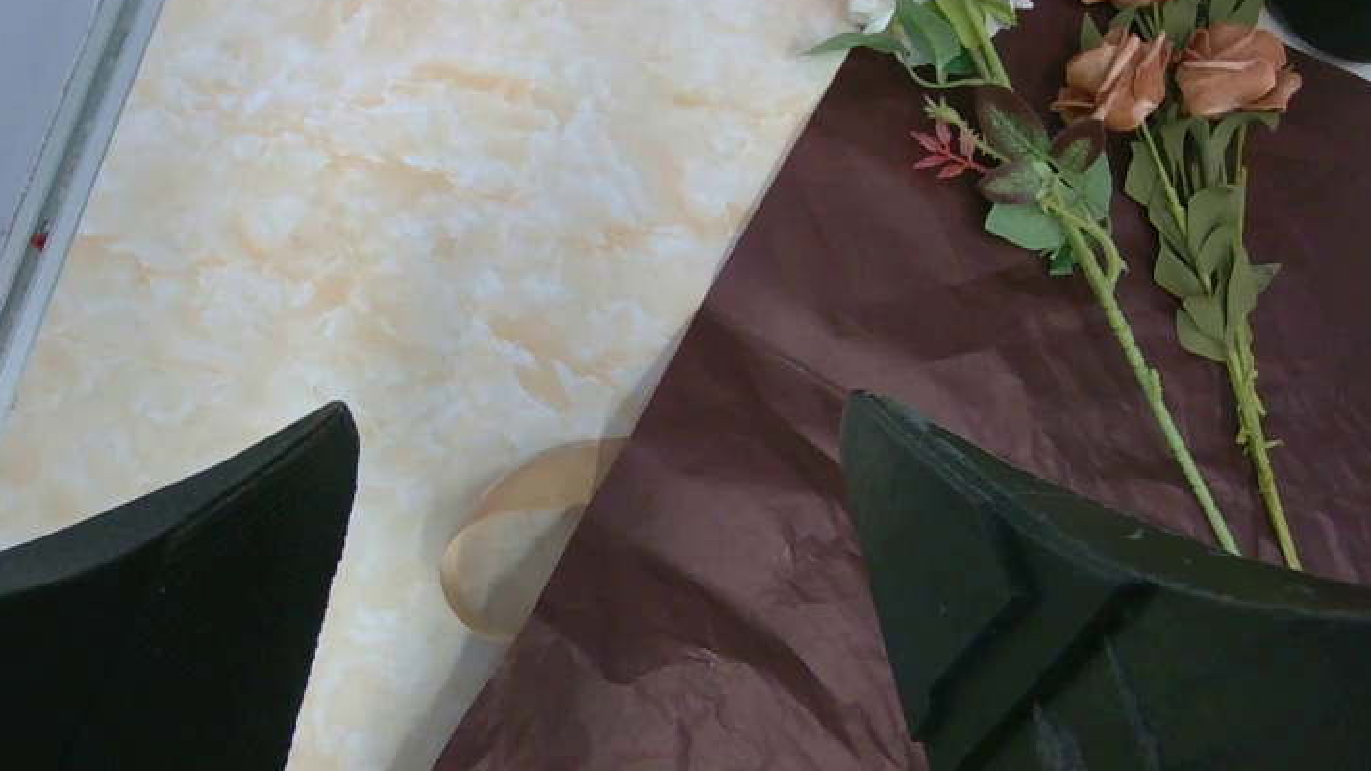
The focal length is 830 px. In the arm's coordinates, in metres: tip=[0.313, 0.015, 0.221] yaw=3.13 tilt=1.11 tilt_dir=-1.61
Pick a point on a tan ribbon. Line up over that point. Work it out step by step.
Tan ribbon: pixel (552, 483)
Where the gripper would land: (580, 472)
Error right in the image ≈ -0.011 m
Error up in the image ≈ -0.005 m
Image right, in the arm's axes = (cos(yaw), sin(yaw)) = (cos(3.13), sin(3.13)) = (-1.000, 0.012)
Image up, in the arm's axes = (-sin(yaw), cos(yaw)) = (-0.012, -1.000)
Move = error right · image right + error up · image up = -0.011 · (-1.000, 0.012) + (-0.005) · (-0.012, -1.000) = (0.011, 0.005) m
New position = tip + move = (0.313, 0.015) + (0.011, 0.005) = (0.324, 0.020) m
Length of the move = √(0.011² + 0.005²) = 0.012 m
Lined up already (within 0.02 m)? 0.012 < 0.02, so yes
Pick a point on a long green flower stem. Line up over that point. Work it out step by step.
Long green flower stem: pixel (1085, 231)
Where the gripper would land: (580, 472)
Error right in the image ≈ 0.215 m
Error up in the image ≈ 0.101 m
Image right, in the arm's axes = (cos(yaw), sin(yaw)) = (cos(3.13), sin(3.13)) = (-1.000, 0.012)
Image up, in the arm's axes = (-sin(yaw), cos(yaw)) = (-0.012, -1.000)
Move = error right · image right + error up · image up = 0.215 · (-1.000, 0.012) + 0.101 · (-0.012, -1.000) = (-0.216, -0.098) m
New position = tip + move = (0.313, 0.015) + (-0.216, -0.098) = (0.097, -0.083) m
Length of the move = √((-0.216)² + (-0.098)²) = 0.237 m
Lined up already (within 0.02 m)? 0.237 ≥ 0.02, so no
